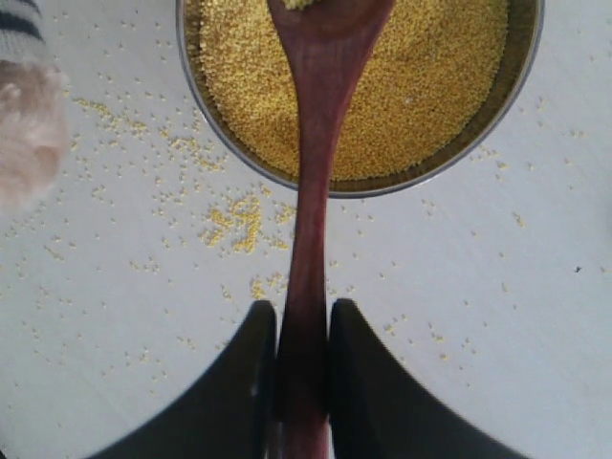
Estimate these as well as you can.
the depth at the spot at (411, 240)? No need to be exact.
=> around 25 centimeters
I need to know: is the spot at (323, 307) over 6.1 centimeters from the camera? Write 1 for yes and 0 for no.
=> 1
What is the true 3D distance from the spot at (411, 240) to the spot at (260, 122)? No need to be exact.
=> around 10 centimeters
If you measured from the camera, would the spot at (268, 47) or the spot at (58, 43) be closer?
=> the spot at (268, 47)
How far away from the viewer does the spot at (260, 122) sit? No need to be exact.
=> around 21 centimeters
